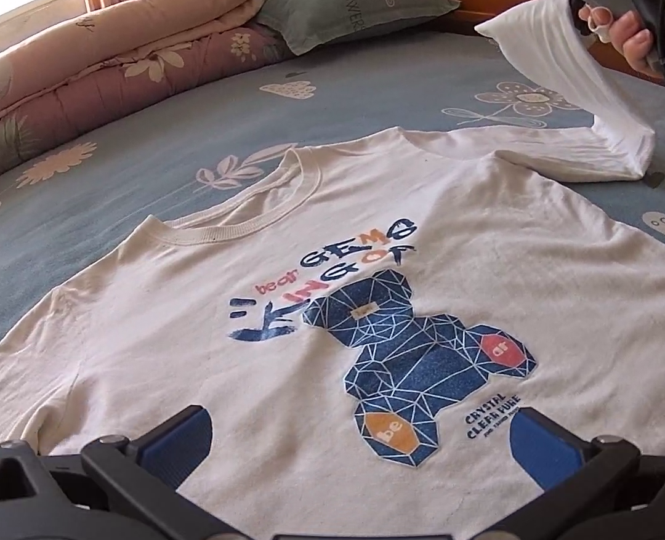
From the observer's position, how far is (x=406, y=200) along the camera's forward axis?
14.34 inches

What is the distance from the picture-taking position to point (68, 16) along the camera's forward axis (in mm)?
1777

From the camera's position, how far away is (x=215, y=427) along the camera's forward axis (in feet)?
0.72

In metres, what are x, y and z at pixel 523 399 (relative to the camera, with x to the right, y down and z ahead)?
(0.094, 0.063, 0.206)

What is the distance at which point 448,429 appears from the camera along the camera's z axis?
0.646 ft

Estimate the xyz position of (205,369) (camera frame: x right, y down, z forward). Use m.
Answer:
(-0.073, 0.056, 0.253)

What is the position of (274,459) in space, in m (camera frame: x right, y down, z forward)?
(-0.028, 0.088, 0.200)

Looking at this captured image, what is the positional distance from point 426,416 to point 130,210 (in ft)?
1.22

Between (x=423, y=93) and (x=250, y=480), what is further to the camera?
(x=423, y=93)

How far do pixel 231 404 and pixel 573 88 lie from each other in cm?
38.5

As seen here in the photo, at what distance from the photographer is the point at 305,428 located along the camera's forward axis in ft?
0.69

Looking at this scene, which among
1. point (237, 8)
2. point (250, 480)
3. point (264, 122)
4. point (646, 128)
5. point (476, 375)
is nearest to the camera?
point (250, 480)

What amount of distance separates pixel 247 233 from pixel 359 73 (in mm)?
481

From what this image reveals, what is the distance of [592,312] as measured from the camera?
24.5cm

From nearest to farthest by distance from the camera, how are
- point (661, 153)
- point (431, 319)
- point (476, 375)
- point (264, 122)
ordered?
1. point (476, 375)
2. point (431, 319)
3. point (661, 153)
4. point (264, 122)

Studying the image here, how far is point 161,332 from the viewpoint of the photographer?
28.4 centimetres

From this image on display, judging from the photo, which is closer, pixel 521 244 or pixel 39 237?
pixel 521 244

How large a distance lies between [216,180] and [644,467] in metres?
0.45

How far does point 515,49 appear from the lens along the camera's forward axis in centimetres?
36.7

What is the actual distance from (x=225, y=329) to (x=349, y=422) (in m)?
0.11

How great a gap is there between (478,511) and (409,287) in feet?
0.49

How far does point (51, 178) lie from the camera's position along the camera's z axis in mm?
576

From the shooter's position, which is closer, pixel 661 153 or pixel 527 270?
pixel 527 270
